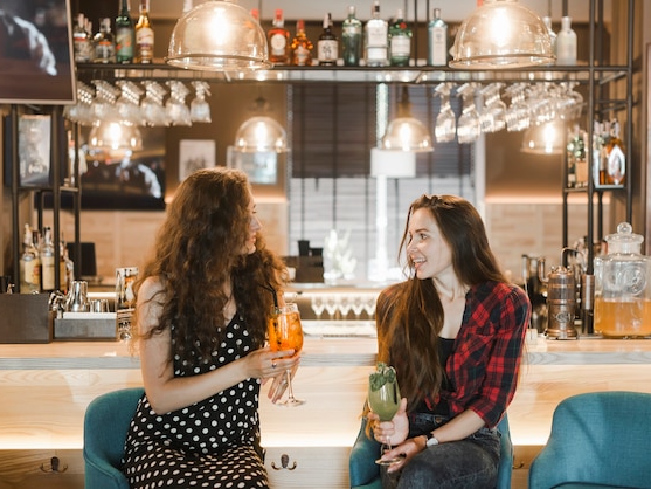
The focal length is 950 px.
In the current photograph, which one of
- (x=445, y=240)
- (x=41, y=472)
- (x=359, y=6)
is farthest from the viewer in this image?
(x=359, y=6)

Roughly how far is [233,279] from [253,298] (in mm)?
91

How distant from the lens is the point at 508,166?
8821 millimetres

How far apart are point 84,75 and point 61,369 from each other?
6.58 feet

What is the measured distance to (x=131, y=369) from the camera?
11.5ft

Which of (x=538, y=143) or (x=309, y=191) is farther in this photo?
(x=309, y=191)

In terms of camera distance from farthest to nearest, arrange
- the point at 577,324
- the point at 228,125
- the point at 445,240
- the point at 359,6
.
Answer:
the point at 228,125 > the point at 359,6 > the point at 577,324 > the point at 445,240

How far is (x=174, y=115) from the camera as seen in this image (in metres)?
4.96

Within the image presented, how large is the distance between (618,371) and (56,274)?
107 inches

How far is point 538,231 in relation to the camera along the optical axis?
878cm

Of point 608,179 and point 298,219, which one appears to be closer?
point 608,179

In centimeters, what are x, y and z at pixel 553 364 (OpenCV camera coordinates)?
(86, 45, 359)

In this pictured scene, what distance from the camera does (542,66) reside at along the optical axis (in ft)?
14.9

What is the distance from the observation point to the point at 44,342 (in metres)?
3.70

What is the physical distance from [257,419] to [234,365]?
0.30 metres

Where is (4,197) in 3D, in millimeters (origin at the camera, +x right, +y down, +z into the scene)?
(-1513, -223, 4502)

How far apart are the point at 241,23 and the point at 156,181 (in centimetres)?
583

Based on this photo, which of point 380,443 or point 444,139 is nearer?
point 380,443

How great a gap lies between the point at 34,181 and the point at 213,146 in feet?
13.7

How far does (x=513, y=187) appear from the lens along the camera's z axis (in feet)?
29.0

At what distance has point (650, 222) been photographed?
4.51 meters

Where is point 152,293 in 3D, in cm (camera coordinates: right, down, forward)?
(-49, 14, 273)

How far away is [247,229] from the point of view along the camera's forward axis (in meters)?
2.81
